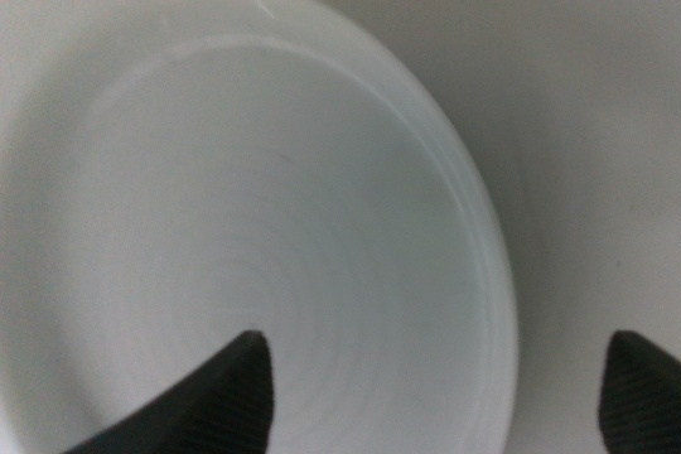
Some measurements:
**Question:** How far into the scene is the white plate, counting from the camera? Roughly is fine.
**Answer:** Around 19 centimetres

